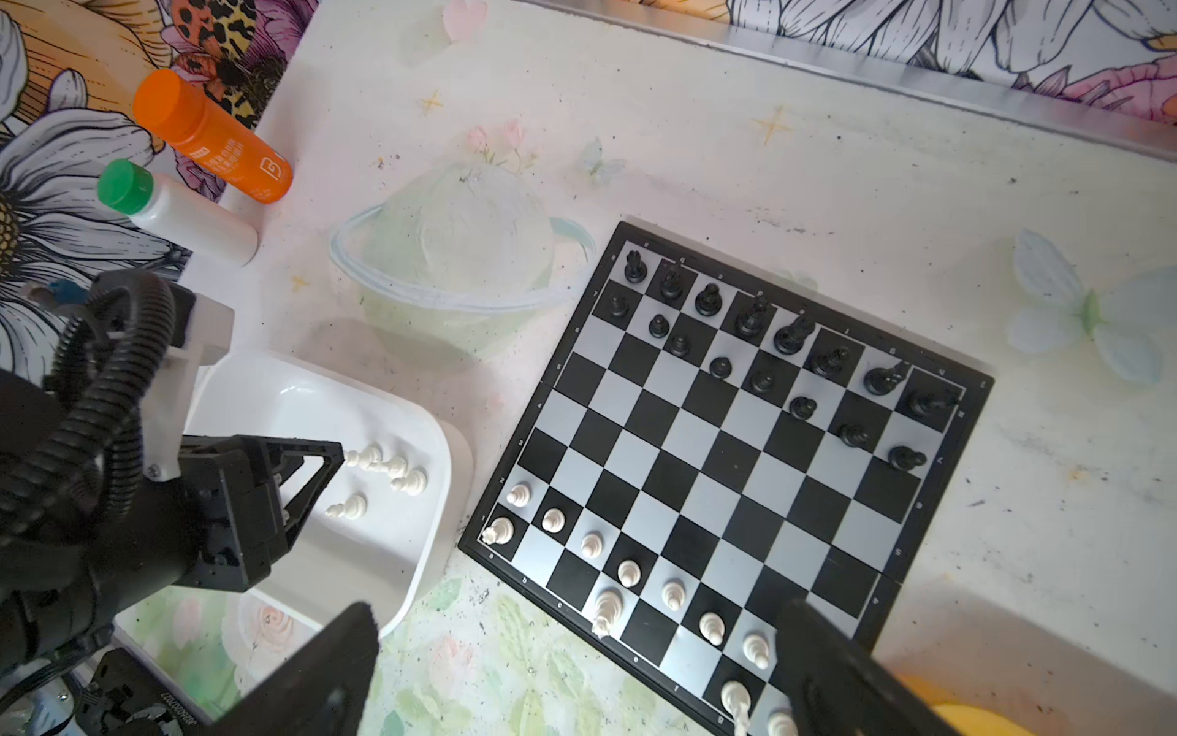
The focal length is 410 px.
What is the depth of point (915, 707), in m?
0.06
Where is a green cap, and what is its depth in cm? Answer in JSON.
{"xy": [124, 182], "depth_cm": 34.4}
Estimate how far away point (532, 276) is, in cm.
37.3
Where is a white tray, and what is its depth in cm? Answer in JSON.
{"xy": [374, 558], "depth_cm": 36.3}
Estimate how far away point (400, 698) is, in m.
0.34
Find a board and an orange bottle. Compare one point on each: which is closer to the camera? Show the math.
Board: at (725, 492), depth ≈ 29.8 cm
Orange bottle: at (173, 108), depth ≈ 34.3 cm
Comparison: 29.8 < 34.3
Closer: board
